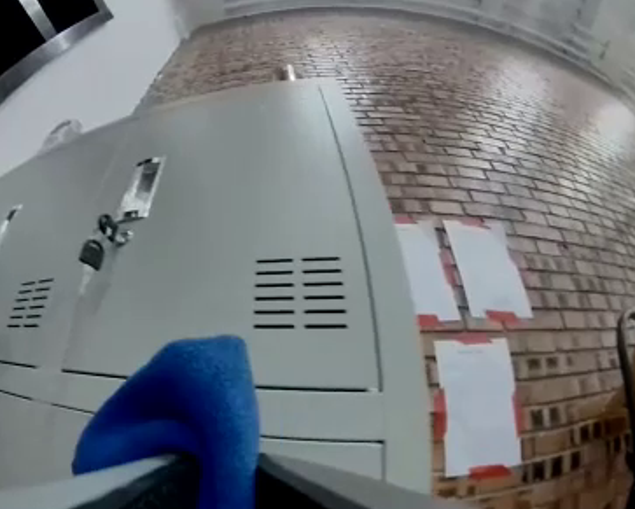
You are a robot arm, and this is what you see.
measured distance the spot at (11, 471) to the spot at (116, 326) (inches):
7.4
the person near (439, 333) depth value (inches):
Not in this picture
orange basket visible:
0
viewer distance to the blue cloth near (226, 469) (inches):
2.8
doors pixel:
(188, 298)
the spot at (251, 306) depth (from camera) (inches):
7.5
